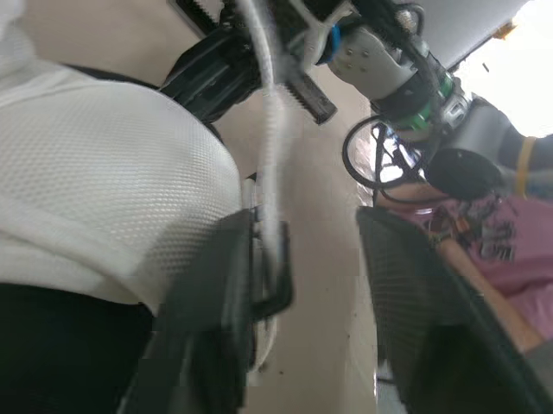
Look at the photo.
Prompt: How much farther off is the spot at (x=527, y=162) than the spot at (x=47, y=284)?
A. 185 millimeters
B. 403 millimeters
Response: A

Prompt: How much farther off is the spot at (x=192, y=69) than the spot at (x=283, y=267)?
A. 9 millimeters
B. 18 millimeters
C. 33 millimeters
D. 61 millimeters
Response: D

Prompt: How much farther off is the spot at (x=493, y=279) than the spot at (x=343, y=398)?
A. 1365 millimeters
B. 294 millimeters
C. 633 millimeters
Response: C

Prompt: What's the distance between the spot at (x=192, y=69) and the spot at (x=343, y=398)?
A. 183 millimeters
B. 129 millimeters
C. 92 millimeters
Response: A

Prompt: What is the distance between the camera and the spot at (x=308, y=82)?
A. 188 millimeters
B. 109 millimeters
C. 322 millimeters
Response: A

